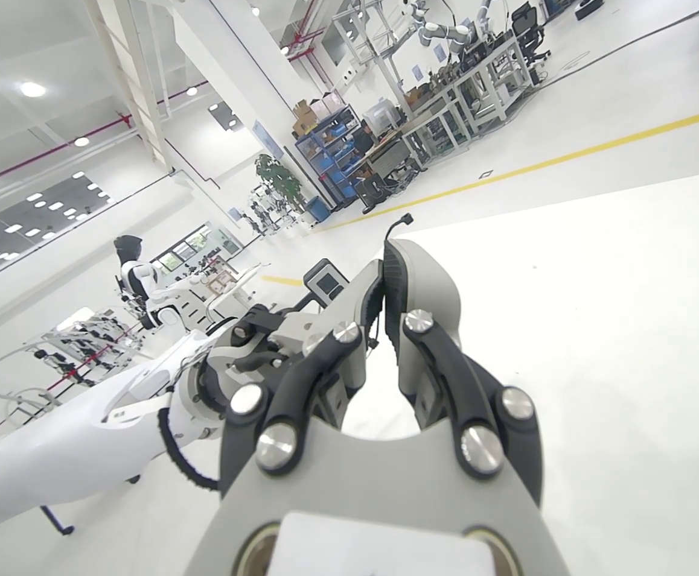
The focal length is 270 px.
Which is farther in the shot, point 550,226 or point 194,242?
point 194,242

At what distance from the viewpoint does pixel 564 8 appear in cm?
400.3

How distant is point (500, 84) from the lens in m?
2.986

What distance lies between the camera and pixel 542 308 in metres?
0.337

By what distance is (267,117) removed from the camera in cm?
434.7

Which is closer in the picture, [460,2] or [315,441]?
[315,441]

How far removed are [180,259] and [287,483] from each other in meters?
7.178

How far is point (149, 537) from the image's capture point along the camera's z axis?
5.902 ft

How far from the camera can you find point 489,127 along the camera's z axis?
3275mm

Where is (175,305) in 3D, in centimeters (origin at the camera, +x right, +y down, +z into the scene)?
(-167.0, 14.0, 290.3)

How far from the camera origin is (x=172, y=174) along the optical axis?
259.22 inches

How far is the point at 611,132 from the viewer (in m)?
1.631

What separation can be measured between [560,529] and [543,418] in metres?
0.081

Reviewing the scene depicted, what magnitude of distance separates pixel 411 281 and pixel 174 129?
8237mm

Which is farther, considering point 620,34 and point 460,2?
point 460,2

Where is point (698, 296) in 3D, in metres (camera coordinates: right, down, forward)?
(0.348, 0.009, 0.229)

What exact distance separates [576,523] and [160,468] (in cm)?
283.8
